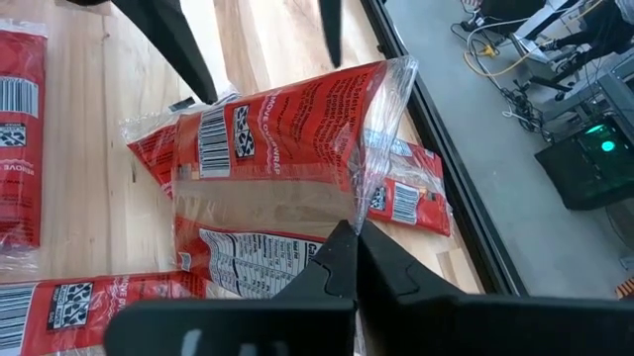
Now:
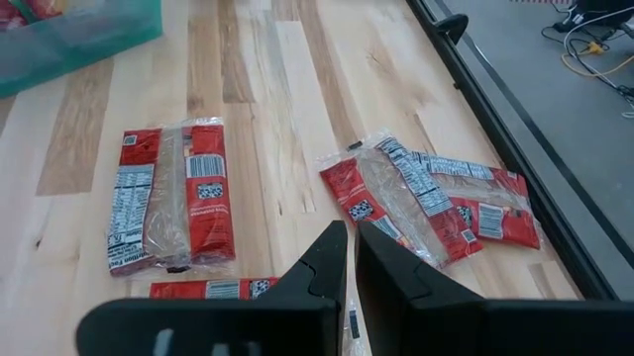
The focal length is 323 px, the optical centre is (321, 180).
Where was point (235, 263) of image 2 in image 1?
[38, 255]
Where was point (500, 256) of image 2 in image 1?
[410, 243]
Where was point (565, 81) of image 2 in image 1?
[464, 76]
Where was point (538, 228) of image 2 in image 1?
[449, 214]
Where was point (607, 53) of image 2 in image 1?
[497, 58]
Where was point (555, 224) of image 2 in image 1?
[465, 211]
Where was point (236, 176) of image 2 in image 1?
[62, 118]
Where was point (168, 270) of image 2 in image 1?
out of view
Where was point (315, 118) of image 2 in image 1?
[204, 54]
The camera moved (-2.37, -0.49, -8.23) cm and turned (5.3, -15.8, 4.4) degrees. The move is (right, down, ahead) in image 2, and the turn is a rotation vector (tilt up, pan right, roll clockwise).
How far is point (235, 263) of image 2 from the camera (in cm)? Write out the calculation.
Match in image 1: (38, 255)
Lens distortion: small
Without the rotation = (38, 255) rotated by (-5.3, 15.8, -4.4) degrees = (169, 287)
Shift in x = 169 − 235 = -66 px
Pixels from centre = 169 − 321 = -152 px
Depth = (focal length × move right − pixels from centre × move ahead) ÷ shift = (323 × (-2.37) − (-152) × (-8.23)) ÷ (-66) = (-765.51 − 1250.96) ÷ (-66) = -2016.47 ÷ (-66) = 30.6 cm
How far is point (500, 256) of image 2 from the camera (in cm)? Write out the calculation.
Match in image 1: (410, 243)
Lens distortion: small
Without the rotation = (410, 243) rotated by (-5.3, 15.8, -4.4) degrees = (527, 273)
Shift in x = 527 − 500 = 27 px
Pixels from centre = 527 − 321 = 206 px
Depth = (focal length × move right − pixels from centre × move ahead) ÷ shift = (323 × (-2.37) − 206 × (-8.23)) ÷ 27 = (-765.51 − (-1695.38)) ÷ 27 = 929.87 ÷ 27 = 34.4 cm
